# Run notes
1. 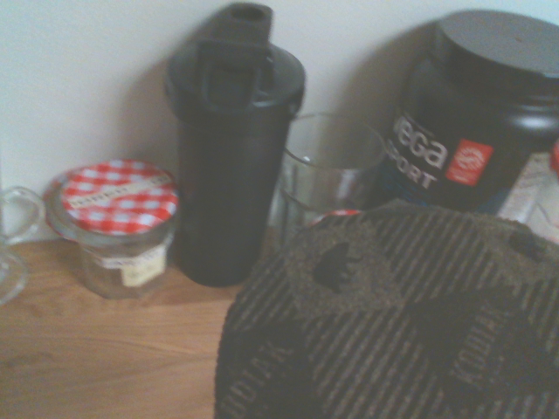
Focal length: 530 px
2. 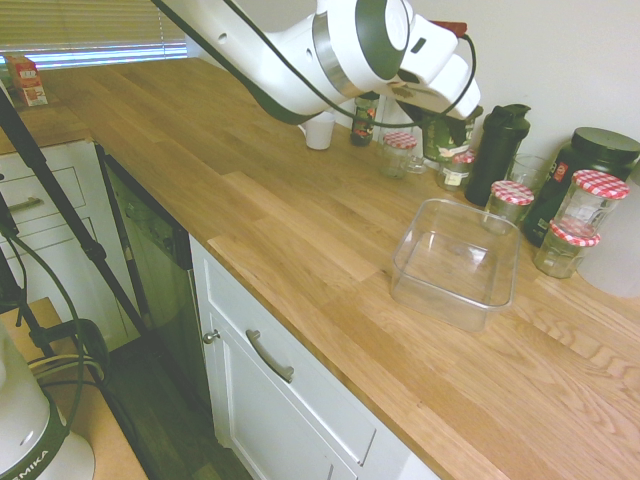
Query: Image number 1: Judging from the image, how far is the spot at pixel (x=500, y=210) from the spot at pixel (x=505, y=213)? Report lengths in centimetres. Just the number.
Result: 0.6
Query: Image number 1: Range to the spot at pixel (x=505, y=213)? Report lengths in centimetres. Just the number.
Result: 46.6
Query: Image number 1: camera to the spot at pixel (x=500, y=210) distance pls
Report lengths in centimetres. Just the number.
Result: 46.4
